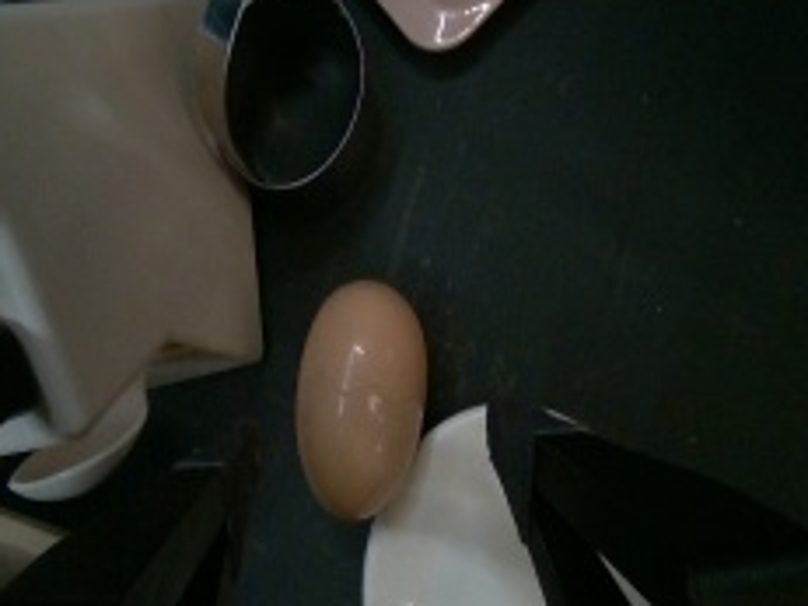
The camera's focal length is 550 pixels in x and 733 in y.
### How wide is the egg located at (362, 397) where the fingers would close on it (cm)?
4.5 cm.

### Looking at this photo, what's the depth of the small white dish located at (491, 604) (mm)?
195 mm.

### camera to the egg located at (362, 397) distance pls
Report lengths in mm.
183 mm.

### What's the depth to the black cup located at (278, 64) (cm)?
24.9 cm.

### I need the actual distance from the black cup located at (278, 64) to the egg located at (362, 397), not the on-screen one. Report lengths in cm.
13.3 cm.

